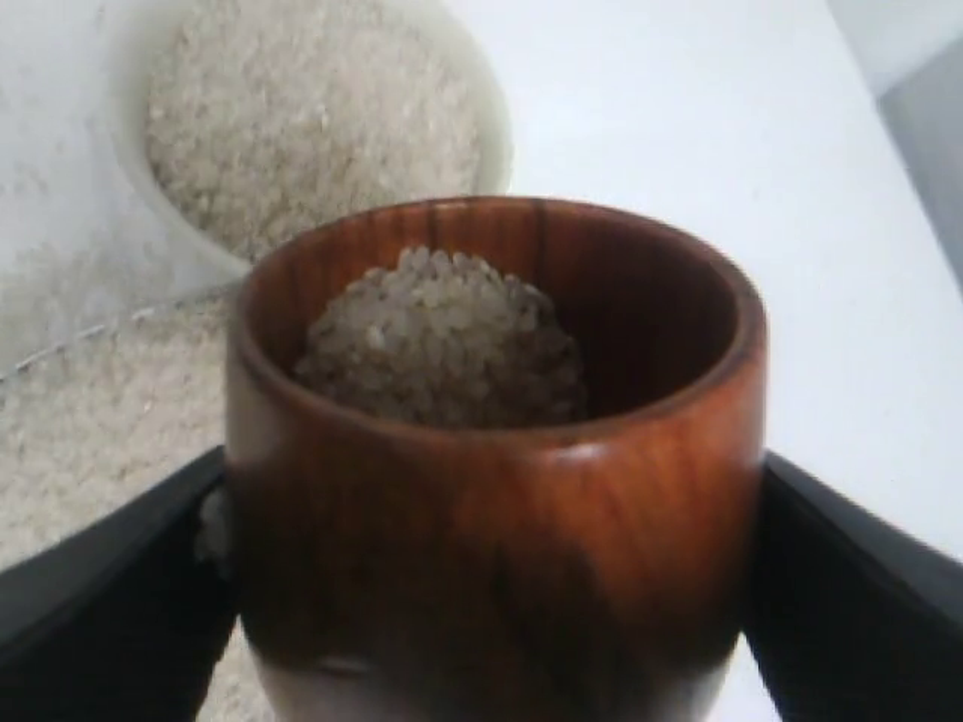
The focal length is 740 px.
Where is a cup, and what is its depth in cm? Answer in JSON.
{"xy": [533, 575], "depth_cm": 7.2}
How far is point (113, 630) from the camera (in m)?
0.078
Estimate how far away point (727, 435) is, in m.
0.080
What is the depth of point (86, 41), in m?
0.256
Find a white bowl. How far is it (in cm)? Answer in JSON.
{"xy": [136, 63], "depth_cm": 22.9}
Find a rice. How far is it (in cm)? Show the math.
Location: (303, 113)
Endpoints: (146, 130), (477, 130)
Span in the image = 477 - 146 = 331 px
Actual span: about 10.7 cm
Depth = focal length * actual span / span in the image = 740 * 10.7 / 331 = 23.9 cm
